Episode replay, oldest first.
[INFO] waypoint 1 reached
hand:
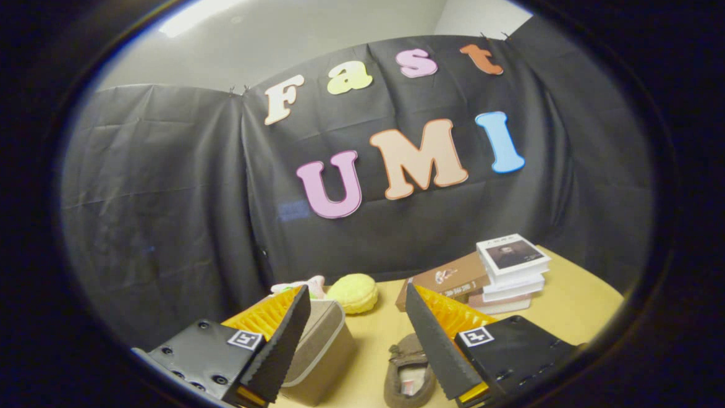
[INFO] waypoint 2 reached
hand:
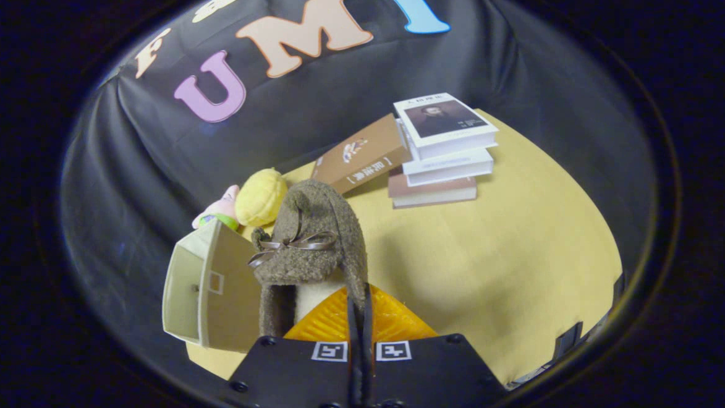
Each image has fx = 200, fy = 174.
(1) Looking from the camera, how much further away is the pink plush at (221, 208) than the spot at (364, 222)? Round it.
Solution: 11 centimeters.
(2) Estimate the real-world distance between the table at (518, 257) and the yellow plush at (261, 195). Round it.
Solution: 56 centimeters.
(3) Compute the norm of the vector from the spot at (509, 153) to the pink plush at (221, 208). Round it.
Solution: 81 centimeters.
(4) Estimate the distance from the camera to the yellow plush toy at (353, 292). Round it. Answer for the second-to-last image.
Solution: 53 centimeters.
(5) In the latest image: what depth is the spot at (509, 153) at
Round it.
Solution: 39 centimeters.
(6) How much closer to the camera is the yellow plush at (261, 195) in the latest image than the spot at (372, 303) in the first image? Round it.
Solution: 8 centimeters.
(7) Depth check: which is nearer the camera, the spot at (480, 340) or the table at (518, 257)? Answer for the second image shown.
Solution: The spot at (480, 340).
